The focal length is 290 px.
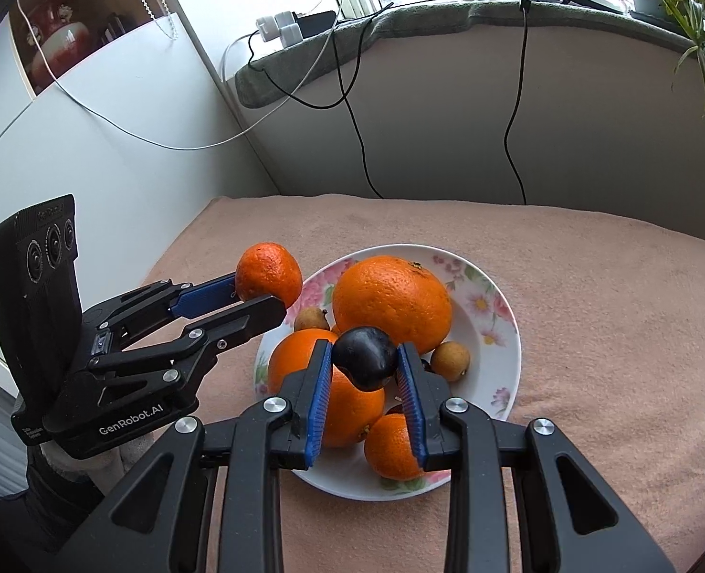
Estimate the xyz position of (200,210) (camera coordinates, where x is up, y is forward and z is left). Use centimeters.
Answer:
(13.8, 48.1, 28.3)

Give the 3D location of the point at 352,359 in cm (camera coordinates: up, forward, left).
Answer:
(-2.8, 11.2, 0.0)

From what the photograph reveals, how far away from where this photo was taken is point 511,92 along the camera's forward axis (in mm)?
251

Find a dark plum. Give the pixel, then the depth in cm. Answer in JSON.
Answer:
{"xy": [366, 357], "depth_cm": 11.0}

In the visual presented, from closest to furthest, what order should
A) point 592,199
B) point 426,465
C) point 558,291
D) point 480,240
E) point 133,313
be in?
point 426,465 → point 133,313 → point 558,291 → point 480,240 → point 592,199

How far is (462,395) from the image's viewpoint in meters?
0.157

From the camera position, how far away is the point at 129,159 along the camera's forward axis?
335mm

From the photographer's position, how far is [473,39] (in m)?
0.221

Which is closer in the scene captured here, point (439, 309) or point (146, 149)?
point (439, 309)

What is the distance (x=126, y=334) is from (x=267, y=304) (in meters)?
0.099

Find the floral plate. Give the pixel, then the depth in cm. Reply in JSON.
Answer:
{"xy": [506, 349], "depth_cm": 14.8}

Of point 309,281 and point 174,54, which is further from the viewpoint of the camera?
point 174,54

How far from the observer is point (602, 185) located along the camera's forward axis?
270 millimetres

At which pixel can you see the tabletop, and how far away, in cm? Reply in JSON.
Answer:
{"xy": [598, 308], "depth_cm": 15.8}

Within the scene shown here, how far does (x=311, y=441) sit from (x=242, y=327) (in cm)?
7.5

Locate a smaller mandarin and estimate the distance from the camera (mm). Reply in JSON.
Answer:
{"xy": [391, 446], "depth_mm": 119}

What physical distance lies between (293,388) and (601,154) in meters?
0.415

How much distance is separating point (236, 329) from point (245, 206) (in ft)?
1.167

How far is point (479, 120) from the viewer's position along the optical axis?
300mm

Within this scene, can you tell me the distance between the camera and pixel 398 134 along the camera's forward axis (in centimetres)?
37.3

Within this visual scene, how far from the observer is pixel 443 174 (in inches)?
15.45
